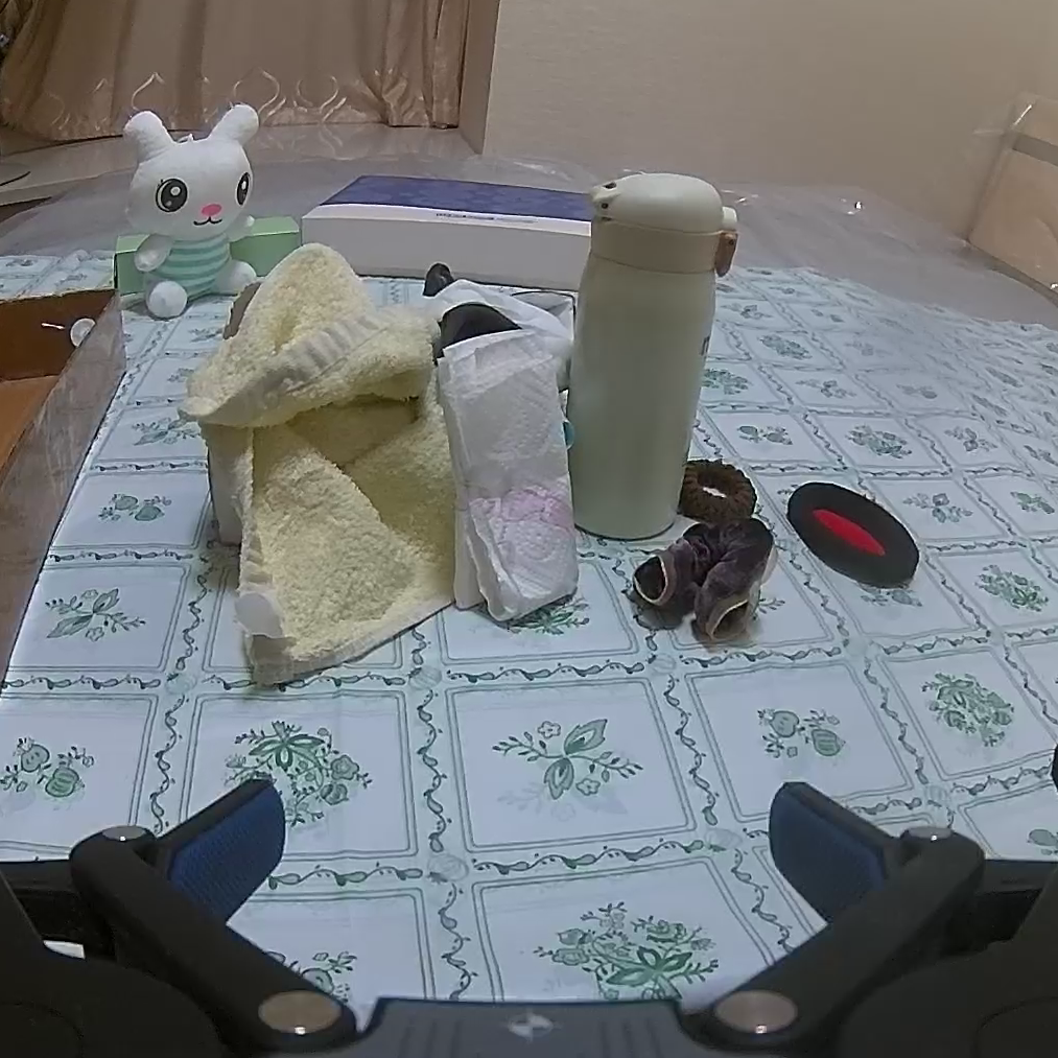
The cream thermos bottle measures six centimetres across.
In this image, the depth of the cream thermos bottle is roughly thirty-one centimetres.
